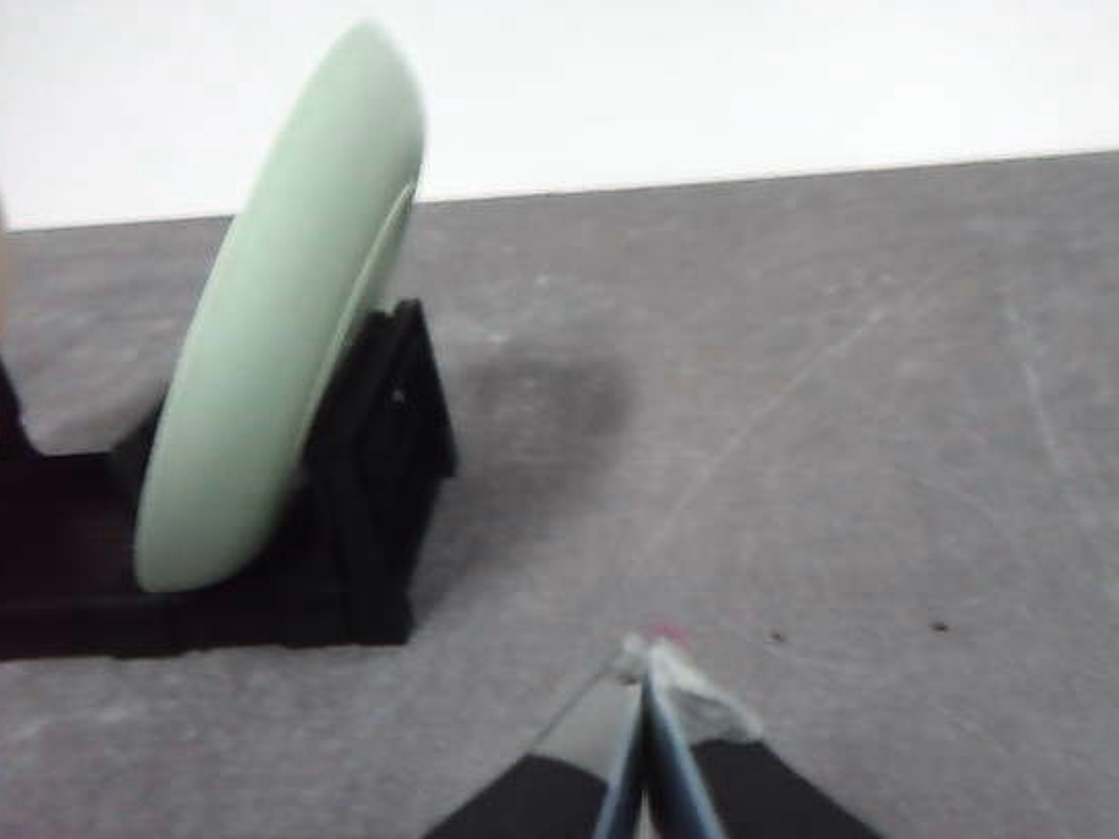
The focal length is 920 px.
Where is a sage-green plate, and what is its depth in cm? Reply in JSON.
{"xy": [309, 251], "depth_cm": 23.4}
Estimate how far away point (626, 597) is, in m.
0.330
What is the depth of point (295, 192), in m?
0.229
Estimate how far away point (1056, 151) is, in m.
0.716
